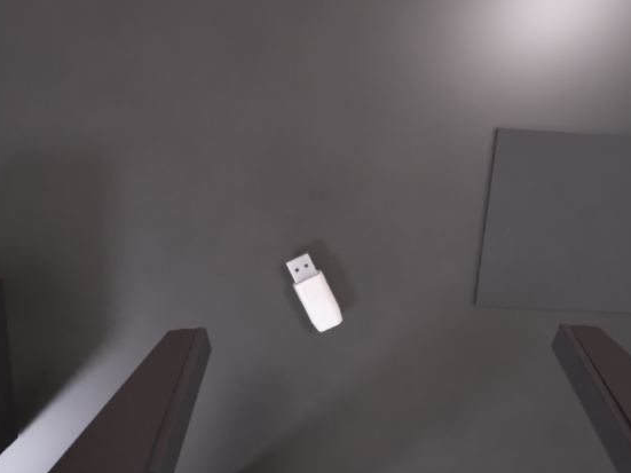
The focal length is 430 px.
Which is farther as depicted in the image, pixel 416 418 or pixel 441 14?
pixel 416 418

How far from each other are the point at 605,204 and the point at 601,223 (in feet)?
0.034

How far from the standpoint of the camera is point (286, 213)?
8.62 inches

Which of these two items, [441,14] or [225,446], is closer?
[441,14]

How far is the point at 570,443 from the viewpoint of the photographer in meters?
0.245

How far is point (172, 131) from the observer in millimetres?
211

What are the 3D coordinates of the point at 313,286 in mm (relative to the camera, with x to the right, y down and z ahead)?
(-1, 25, 216)

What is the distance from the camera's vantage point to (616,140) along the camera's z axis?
8.25 inches

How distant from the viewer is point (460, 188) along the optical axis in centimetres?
21.6

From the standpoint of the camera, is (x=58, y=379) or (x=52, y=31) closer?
(x=52, y=31)

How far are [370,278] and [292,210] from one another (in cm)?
5.5

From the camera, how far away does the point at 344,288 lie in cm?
22.7

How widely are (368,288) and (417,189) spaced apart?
0.058 m

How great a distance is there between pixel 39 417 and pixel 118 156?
0.495 ft

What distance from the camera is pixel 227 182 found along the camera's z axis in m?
0.216

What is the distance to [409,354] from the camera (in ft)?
0.767

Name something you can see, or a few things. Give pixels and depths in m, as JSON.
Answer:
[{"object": "plug", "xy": [314, 292], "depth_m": 0.216}]

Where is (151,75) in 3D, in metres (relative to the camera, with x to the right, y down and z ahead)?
(-0.077, -0.077, 0.207)
